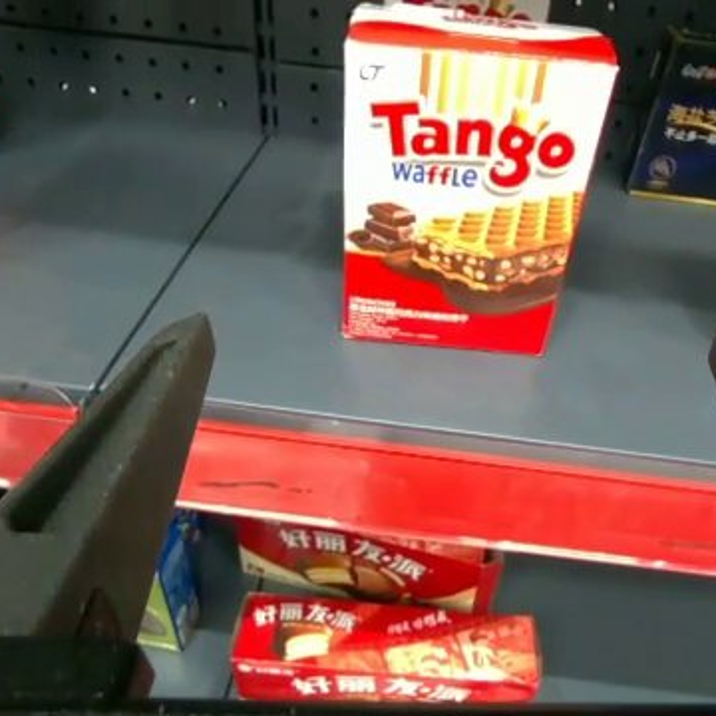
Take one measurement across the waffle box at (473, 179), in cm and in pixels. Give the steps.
Real size ≈ 9.4 cm
Edge pixels: (344, 167), (584, 190)
Apparent size = √((584 - 344)² + (190 - 167)²) = 241 px
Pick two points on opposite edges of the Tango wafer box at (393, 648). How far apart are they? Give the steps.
Real size ≈ 23.2 cm
Edge pixels: (233, 645), (538, 652)
Apparent size = √((538 - 233)² + (652 - 645)²) = 305 px
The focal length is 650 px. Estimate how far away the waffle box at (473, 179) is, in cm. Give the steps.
Depth = focal length · real size / apparent size = 650 · 9.4 / 241 = 25.4 cm
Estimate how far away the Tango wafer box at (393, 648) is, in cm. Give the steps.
Depth = focal length · real size / apparent size = 650 · 23.2 / 305 = 49.4 cm
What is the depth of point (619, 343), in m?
0.33
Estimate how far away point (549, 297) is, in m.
0.29
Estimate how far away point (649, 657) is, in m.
0.61
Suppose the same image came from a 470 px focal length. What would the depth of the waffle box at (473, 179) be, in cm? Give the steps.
Depth = focal length · real size / apparent size = 470 · 9.4 / 241 = 18.3 cm
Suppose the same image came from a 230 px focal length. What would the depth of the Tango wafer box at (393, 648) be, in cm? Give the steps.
Depth = focal length · real size / apparent size = 230 · 23.2 / 305 = 17.5 cm
